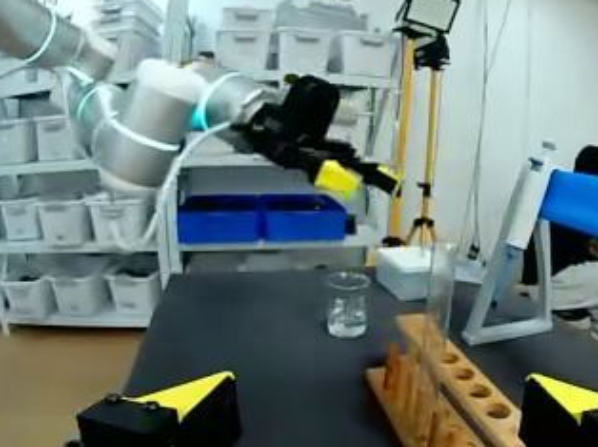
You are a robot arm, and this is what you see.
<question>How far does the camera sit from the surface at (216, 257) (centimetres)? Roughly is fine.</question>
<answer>230 cm.</answer>
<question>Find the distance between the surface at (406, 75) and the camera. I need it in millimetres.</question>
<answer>1865 mm.</answer>
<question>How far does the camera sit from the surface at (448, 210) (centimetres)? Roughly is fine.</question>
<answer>269 cm.</answer>
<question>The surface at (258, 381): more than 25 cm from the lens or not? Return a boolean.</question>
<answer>True</answer>
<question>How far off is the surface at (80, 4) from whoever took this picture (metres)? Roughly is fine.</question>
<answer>2.11 m.</answer>
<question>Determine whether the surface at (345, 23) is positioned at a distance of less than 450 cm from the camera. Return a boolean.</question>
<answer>True</answer>
